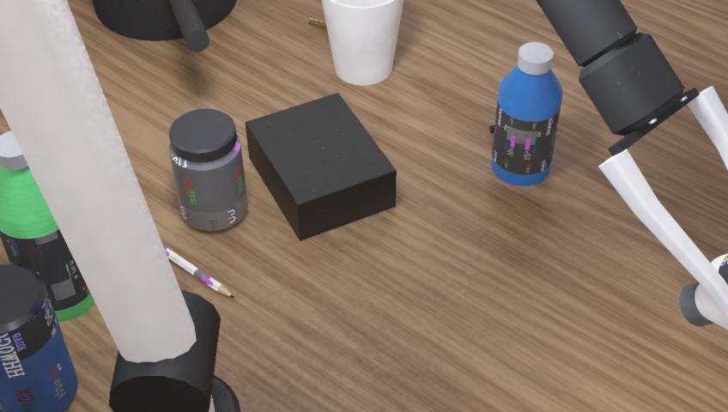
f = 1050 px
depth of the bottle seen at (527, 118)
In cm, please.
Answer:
About 93.7 cm
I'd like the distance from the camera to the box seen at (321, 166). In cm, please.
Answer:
About 94.8 cm
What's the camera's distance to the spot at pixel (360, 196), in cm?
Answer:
About 94.5 cm
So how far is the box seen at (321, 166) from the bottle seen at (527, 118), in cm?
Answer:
About 18.9 cm
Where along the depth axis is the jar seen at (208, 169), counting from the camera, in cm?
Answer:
About 89.7 cm
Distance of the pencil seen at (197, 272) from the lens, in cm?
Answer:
About 91.4 cm
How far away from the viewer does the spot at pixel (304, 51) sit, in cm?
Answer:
About 114.5 cm
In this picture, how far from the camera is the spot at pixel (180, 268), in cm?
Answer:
About 92.8 cm
